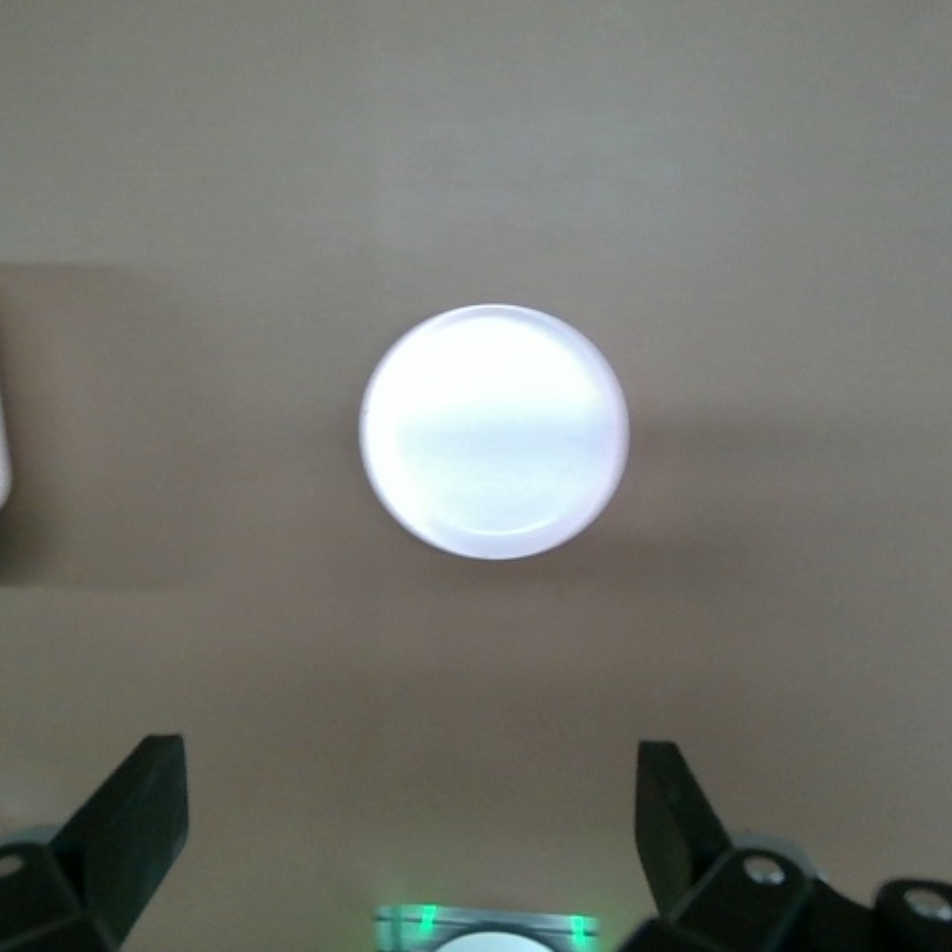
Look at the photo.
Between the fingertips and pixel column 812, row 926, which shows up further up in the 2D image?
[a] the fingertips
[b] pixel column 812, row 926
a
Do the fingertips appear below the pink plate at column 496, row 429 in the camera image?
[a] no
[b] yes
b
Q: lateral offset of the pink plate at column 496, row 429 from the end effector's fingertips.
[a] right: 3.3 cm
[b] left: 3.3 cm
a
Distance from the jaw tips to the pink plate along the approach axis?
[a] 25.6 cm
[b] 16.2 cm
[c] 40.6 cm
c
